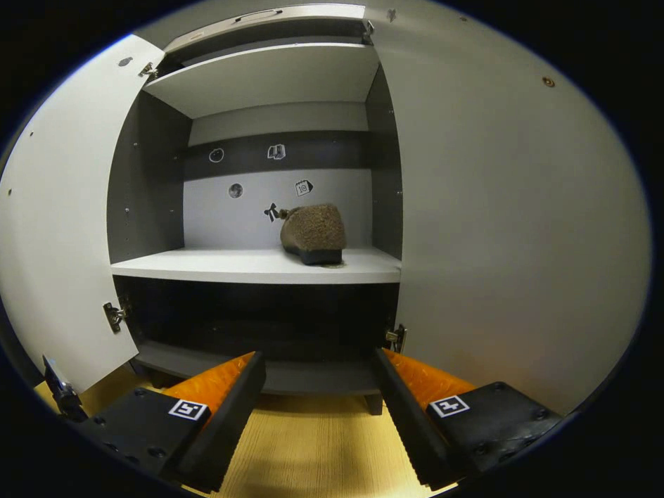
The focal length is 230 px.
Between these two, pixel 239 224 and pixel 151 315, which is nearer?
pixel 151 315

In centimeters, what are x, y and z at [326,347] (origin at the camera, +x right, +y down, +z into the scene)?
(-0.9, 21.3, 38.8)

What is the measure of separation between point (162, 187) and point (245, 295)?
374mm

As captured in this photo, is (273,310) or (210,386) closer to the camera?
(210,386)

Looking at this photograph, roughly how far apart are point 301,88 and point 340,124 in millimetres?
151

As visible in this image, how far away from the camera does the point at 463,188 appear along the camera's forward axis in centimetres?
13.9

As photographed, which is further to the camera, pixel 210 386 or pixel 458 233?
pixel 458 233

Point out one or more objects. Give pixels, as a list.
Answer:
- shoe cabinet [259, 264]

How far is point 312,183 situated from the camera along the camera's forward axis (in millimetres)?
504

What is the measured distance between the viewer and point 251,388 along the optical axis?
0.100 metres

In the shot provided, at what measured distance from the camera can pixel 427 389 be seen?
3.27 inches

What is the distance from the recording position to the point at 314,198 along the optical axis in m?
0.510

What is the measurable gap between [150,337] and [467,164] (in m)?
0.592

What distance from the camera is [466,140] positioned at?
121 millimetres

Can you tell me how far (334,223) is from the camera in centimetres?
28.4

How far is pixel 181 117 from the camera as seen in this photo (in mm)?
405

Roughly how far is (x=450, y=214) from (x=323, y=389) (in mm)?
302

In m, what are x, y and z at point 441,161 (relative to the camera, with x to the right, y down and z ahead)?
(0.095, -0.085, 0.162)
